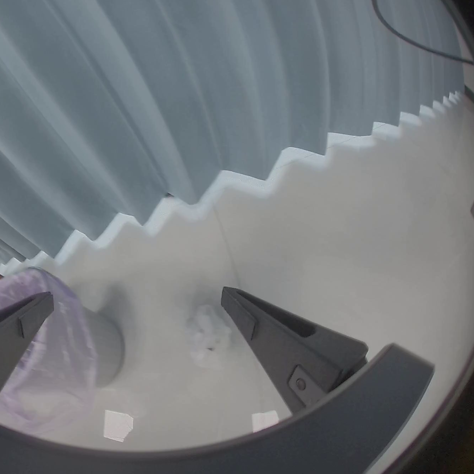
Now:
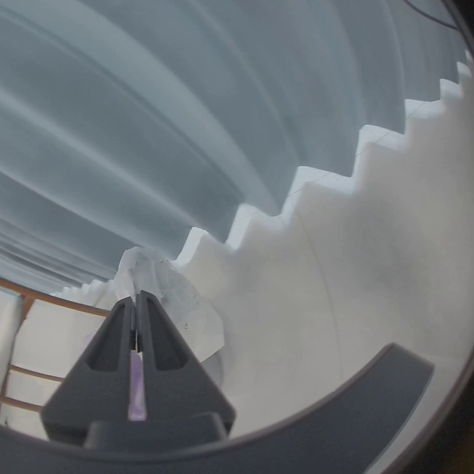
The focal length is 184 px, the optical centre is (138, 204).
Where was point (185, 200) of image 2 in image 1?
[113, 167]
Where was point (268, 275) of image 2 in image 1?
[181, 257]
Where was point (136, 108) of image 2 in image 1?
[91, 77]
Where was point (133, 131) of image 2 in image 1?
[83, 94]
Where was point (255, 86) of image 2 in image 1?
[191, 86]
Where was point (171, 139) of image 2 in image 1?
[113, 112]
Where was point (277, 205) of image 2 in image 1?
[195, 195]
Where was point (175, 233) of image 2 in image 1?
[101, 214]
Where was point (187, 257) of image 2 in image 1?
[107, 239]
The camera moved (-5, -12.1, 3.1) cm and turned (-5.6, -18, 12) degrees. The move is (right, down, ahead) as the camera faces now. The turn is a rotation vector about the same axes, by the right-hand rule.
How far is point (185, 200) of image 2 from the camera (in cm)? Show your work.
Same point in image 1: (113, 167)
Lens distortion: small
Corrected for the turn = (113, 167) rotated by (5.6, 18, -12) degrees = (162, 148)
Disparity in y = 148 − 200 = -52 px
Pixels from centre = 148 − 204 = -56 px
Depth = (focal length × move down − pixels from centre × move ahead) / disparity = (184 × (-12.1) − (-56) × 3.1) / (-52) = (-2226.4 − (-173.6)) / (-52) = -2052.8 / (-52) = 39.5 cm
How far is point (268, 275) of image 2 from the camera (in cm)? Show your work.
Same point in image 1: (181, 257)
Lens distortion: too large to triangulate
Estimated depth ≈ 37.7 cm
